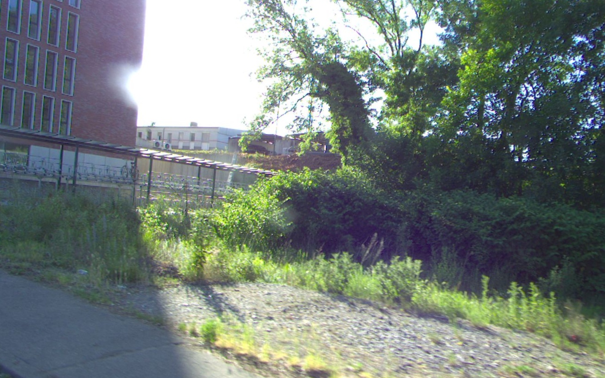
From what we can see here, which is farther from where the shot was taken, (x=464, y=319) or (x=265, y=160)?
(x=265, y=160)

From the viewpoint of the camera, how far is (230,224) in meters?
19.4

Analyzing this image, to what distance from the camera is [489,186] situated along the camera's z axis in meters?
22.2

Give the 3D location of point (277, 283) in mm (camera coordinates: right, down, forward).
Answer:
(-536, 1952, 9761)

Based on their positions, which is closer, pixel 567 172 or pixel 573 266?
pixel 573 266

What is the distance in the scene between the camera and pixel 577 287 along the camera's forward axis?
45.6 feet

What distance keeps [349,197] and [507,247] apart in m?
7.22

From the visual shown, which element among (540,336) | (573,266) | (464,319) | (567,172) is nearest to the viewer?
(540,336)

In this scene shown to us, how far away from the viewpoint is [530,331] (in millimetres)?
7379

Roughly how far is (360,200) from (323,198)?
170 centimetres

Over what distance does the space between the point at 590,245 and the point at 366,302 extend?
10.5 meters

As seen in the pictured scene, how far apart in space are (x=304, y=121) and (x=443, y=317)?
22603 millimetres

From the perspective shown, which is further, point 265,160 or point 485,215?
point 265,160

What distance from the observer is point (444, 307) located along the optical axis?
28.4ft

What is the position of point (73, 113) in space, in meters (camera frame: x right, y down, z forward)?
(-18.68, -5.90, 39.67)

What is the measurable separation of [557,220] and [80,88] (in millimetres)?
37817

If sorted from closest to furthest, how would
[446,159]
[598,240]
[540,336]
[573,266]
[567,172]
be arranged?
1. [540,336]
2. [573,266]
3. [598,240]
4. [567,172]
5. [446,159]

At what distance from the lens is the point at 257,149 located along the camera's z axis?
200 ft

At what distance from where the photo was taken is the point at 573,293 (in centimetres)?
1422

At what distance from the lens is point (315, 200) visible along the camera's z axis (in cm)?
2102

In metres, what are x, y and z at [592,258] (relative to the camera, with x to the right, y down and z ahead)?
(9.95, 2.28, 14.96)

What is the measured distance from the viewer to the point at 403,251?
1642 cm

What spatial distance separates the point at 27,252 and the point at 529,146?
62.8ft
